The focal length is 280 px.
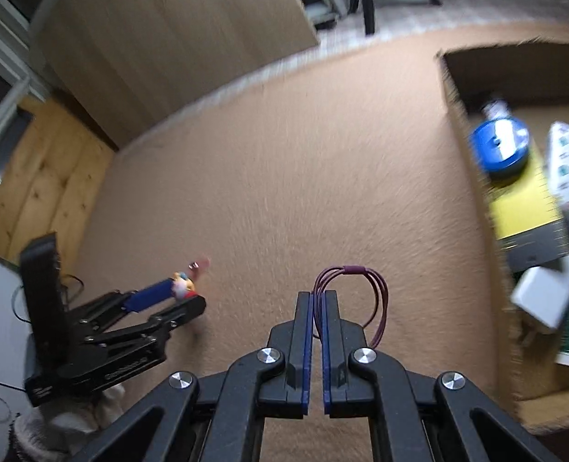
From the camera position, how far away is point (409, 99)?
0.789 ft

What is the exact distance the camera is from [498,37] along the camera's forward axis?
21.1 cm

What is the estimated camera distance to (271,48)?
0.39 m

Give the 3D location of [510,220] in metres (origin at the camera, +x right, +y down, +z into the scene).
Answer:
(0.139, -0.006, 0.135)

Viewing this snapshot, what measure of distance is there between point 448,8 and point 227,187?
0.43 metres

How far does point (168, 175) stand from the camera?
1.349 ft

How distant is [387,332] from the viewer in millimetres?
174

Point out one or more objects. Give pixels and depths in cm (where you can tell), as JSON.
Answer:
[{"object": "round blue tape roll", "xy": [501, 147], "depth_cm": 14.5}, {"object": "open brown cardboard box", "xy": [475, 164], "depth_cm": 12.7}, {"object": "thin purple elastic hair band", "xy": [363, 291]}]

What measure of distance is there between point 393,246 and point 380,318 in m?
0.05

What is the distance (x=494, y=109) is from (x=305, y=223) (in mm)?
195

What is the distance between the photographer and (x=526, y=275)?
0.11m

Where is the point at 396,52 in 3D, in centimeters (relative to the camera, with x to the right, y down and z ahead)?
(13.2, -22.2, 28.0)

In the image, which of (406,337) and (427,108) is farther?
(427,108)

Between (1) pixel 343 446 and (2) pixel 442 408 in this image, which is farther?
(1) pixel 343 446

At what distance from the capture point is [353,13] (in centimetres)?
37.9

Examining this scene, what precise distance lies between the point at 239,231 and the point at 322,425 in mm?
192

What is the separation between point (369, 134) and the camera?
24.8 centimetres

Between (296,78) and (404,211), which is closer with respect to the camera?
(404,211)
